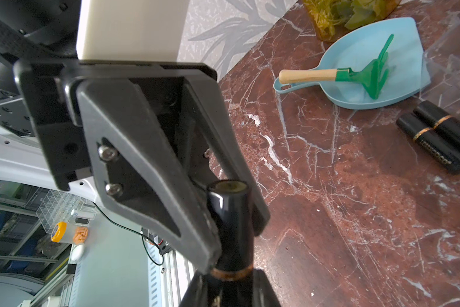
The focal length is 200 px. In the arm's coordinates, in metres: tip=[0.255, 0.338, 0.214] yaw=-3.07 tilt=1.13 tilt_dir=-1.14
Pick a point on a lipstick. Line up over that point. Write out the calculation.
Lipstick: pixel (453, 131)
Where the gripper would land: (334, 288)
Gap right in the picture ≈ 0.156 m
Gap up in the picture ≈ 0.132 m
Picture right, in the arm's axes = (cos(yaw), sin(yaw)) = (cos(-3.07), sin(-3.07)) = (-0.997, -0.072)
Picture up, in the arm's axes = (-sin(yaw), cos(yaw)) = (0.072, -0.997)
Move = gap right × picture right + gap up × picture up = 0.156 × (-0.997, -0.072) + 0.132 × (0.072, -0.997) = (-0.146, -0.143) m
New position = tip + move = (0.255, 0.338) + (-0.146, -0.143) = (0.109, 0.195) m
Distance to move = √((-0.146)² + (-0.143)²) = 0.204 m
Lined up to begin with (within 0.02 m)? 0.204 ≥ 0.02, so no
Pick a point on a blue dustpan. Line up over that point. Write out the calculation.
Blue dustpan: pixel (356, 49)
Where the gripper would land: (334, 288)
Gap right in the picture ≈ 0.120 m
Gap up in the picture ≈ 0.325 m
Picture right, in the arm's axes = (cos(yaw), sin(yaw)) = (cos(-3.07), sin(-3.07)) = (-0.997, -0.072)
Picture up, in the arm's axes = (-sin(yaw), cos(yaw)) = (0.072, -0.997)
Move = gap right × picture right + gap up × picture up = 0.120 × (-0.997, -0.072) + 0.325 × (0.072, -0.997) = (-0.096, -0.333) m
New position = tip + move = (0.255, 0.338) + (-0.096, -0.333) = (0.159, 0.005) m
Distance to move = √((-0.096)² + (-0.333)²) = 0.347 m
Lined up to begin with (within 0.02 m)? 0.347 ≥ 0.02, so no
